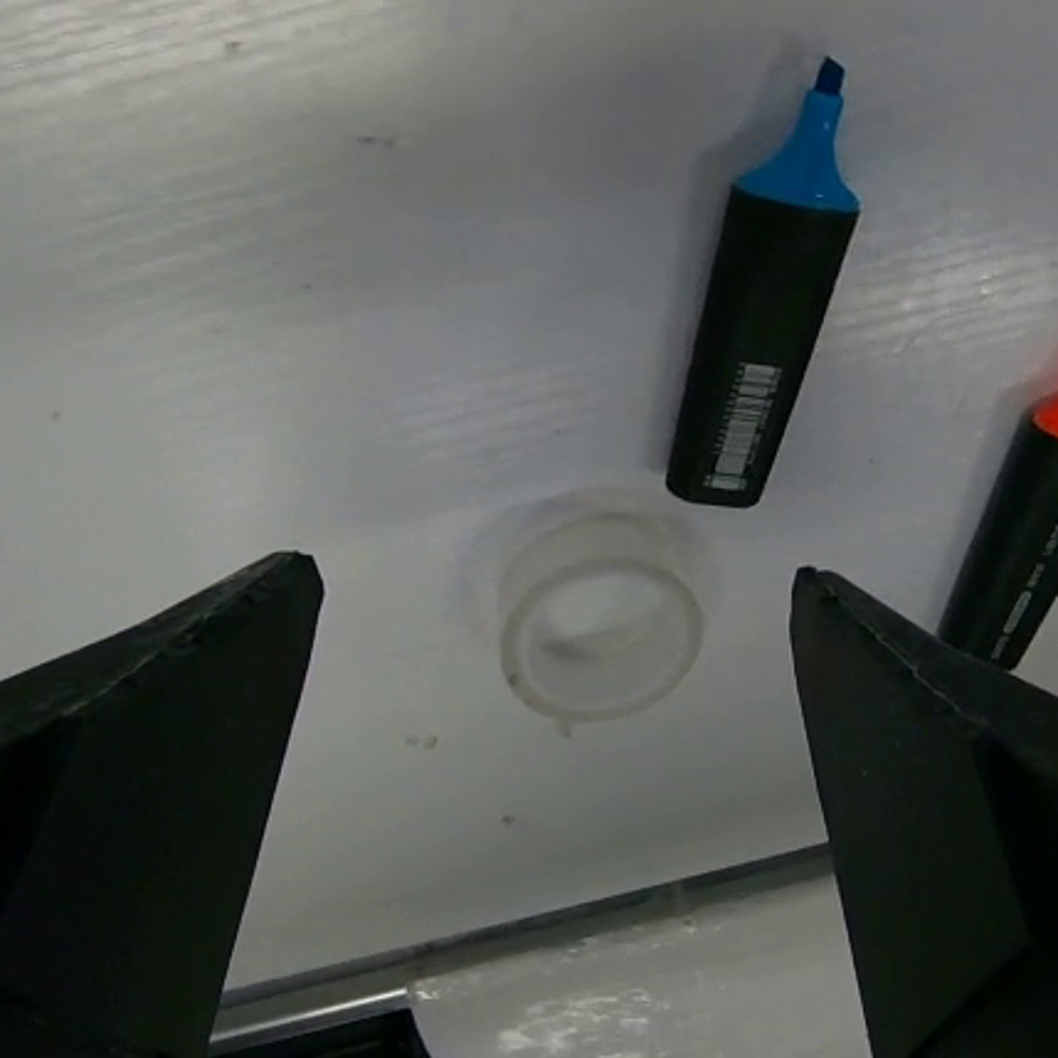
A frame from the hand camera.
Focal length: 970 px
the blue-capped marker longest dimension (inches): 3.9
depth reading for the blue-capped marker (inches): 8.2
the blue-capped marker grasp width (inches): 1.0
